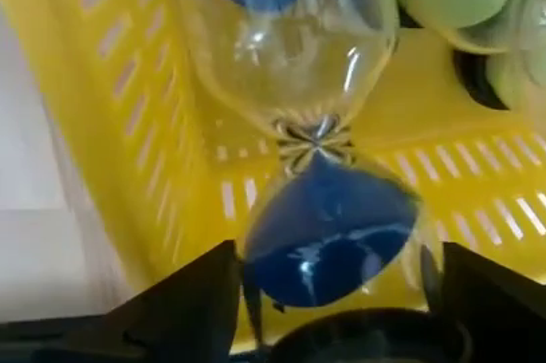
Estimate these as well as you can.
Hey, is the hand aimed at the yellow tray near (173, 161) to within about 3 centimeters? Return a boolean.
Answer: false
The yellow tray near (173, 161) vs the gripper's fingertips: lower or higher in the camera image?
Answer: In the camera image, the yellow tray near (173, 161) appears higher than the gripper's fingertips.
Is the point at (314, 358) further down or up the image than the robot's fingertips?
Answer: In the image, the point at (314, 358) appears further down.
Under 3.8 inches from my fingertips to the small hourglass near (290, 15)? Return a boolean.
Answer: true
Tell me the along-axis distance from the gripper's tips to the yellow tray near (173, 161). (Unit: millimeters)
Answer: Something like 10 millimeters.
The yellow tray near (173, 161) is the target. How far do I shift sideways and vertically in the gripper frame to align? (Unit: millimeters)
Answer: It's 42 millimeters to the left and 23 millimeters up in the gripper's frame.
